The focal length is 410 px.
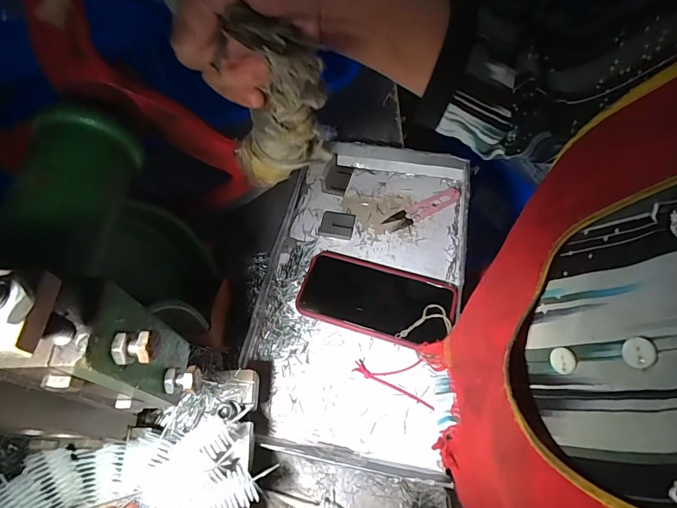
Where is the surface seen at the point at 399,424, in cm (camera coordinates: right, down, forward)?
(5.7, 16.0, 38.9)

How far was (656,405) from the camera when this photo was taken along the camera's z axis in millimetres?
164

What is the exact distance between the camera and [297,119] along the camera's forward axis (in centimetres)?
28.4

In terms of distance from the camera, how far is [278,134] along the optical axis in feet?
0.936

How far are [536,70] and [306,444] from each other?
14.32 inches

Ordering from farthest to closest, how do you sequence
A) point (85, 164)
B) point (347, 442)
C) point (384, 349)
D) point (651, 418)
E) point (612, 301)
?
point (384, 349), point (347, 442), point (85, 164), point (612, 301), point (651, 418)

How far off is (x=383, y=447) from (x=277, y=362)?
130mm

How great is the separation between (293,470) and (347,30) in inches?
14.34

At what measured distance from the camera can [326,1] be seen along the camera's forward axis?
0.807 ft

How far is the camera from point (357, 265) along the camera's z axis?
46.2cm

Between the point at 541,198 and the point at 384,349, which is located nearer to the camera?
the point at 541,198

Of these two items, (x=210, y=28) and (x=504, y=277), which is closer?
(x=210, y=28)

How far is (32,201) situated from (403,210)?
374 mm

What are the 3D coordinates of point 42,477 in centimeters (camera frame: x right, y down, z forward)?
(-19.0, 14.4, 26.6)

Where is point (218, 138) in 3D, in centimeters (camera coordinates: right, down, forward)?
(-9.2, -8.9, 31.8)

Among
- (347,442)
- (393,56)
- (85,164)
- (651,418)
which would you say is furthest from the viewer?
(347,442)

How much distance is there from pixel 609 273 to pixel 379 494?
11.03 inches

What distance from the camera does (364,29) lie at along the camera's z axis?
0.887 feet

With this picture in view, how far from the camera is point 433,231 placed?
0.493 metres

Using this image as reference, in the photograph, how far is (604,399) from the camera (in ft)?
0.599

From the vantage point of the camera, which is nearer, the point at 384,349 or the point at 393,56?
the point at 393,56

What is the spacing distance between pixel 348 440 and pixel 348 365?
0.225 feet

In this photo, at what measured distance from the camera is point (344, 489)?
37.1 centimetres
